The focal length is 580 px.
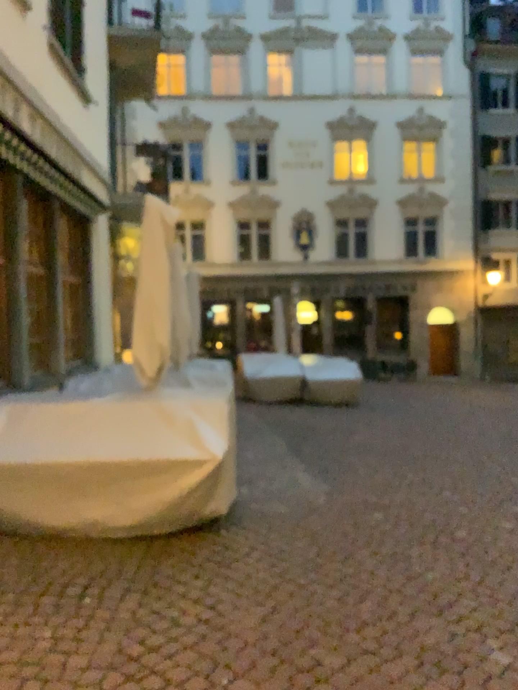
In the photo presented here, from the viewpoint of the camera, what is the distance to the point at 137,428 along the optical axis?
4.00 metres

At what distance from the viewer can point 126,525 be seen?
382 centimetres

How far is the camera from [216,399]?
4.27 metres

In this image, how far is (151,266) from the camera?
4336 millimetres

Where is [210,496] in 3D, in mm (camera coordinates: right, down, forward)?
(-322, 1078, 3965)

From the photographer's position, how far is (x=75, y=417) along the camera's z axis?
4066 millimetres

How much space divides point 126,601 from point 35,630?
1.55ft

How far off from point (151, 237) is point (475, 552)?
316 cm

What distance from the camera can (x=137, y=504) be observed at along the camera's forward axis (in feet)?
12.5

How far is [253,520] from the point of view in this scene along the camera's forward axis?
432 cm

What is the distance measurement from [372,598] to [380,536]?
3.27 feet

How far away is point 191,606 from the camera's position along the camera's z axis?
117 inches

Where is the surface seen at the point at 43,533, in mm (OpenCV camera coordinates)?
(-1423, 1302, 3869)

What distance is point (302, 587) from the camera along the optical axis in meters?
3.25

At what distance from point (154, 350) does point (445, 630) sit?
104 inches

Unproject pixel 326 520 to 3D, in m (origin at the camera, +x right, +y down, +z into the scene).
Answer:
(0.52, 1.38, 4.40)
